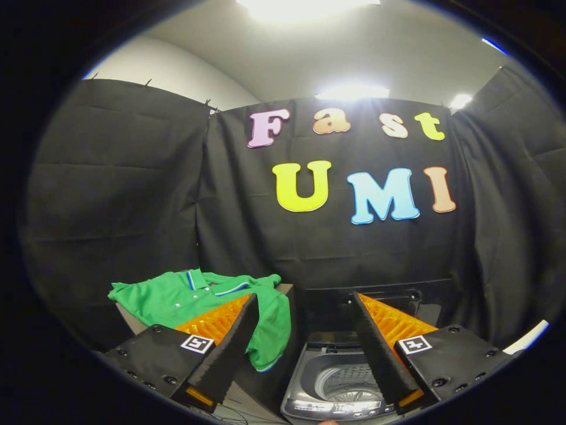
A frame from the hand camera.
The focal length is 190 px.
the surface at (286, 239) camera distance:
1.018m
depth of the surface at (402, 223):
0.839m
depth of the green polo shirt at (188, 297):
0.332m
